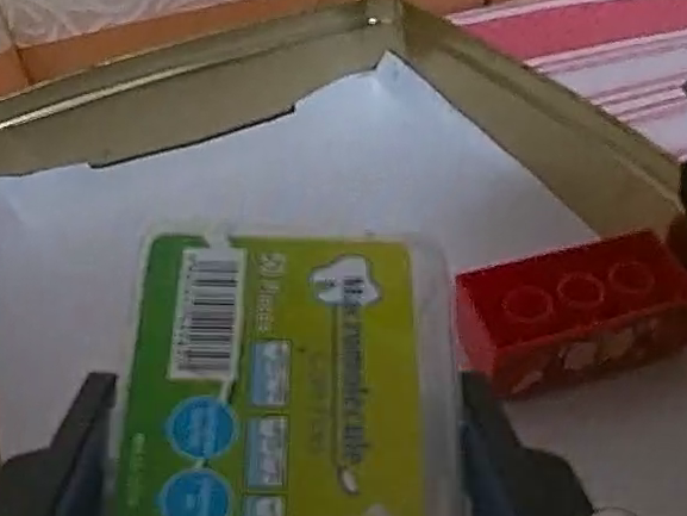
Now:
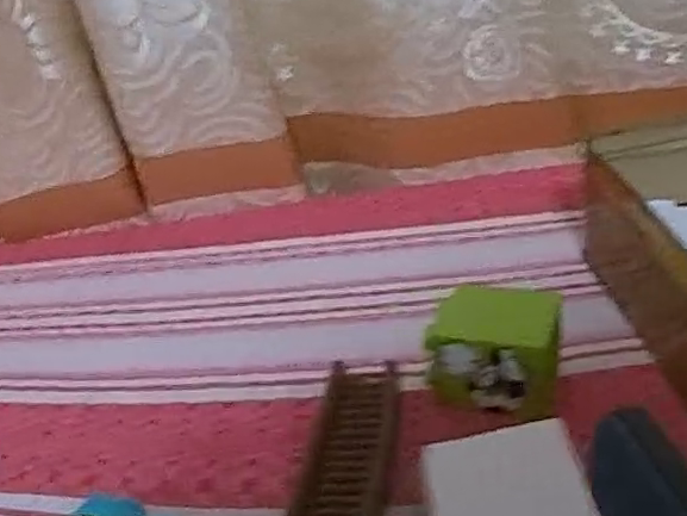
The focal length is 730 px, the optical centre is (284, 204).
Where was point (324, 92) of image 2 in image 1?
out of view
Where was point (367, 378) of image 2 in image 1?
out of view
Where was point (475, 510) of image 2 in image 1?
out of view
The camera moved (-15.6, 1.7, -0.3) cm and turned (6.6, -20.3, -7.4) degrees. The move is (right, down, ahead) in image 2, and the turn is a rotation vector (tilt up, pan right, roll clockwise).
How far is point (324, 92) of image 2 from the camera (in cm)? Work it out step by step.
Match in image 1: out of view, so can't triangulate
Estimated depth ≈ 39.9 cm
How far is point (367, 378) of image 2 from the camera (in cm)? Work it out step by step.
Match in image 1: out of view, so can't triangulate
Estimated depth ≈ 24.3 cm
